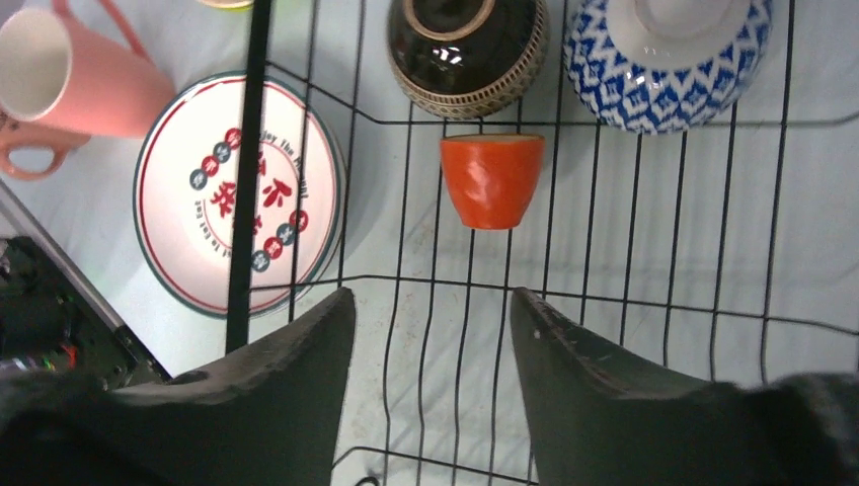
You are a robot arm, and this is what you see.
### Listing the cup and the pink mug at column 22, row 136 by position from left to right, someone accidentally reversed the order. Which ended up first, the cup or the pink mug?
The cup

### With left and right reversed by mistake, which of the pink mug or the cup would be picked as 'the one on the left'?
The cup

